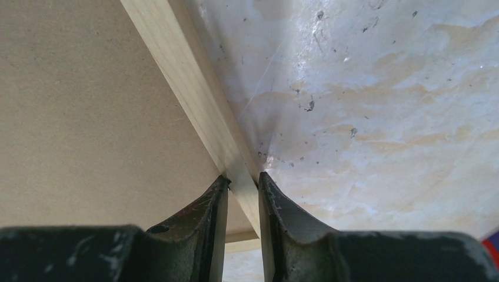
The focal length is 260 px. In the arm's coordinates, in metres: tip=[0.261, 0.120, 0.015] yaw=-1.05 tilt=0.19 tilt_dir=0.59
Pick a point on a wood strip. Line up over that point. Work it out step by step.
Wood strip: pixel (160, 17)
Where the gripper would land: (242, 177)
Error right in the picture ~ -0.028 m
Error up in the picture ~ 0.088 m
Picture right, in the arm's axes = (cos(yaw), sin(yaw)) = (cos(-1.05), sin(-1.05)) = (0.498, -0.867)
Picture up, in the arm's axes = (-sin(yaw), cos(yaw)) = (0.867, 0.498)
Move = error right * picture right + error up * picture up = -0.028 * (0.498, -0.867) + 0.088 * (0.867, 0.498) = (0.062, 0.068) m
New position = tip + move = (0.261, 0.120) + (0.062, 0.068) = (0.323, 0.188) m
Distance to move = sqrt(0.062**2 + 0.068**2) = 0.092 m
Lined up already (within 0.02 m)? 0.092 >= 0.02, so no
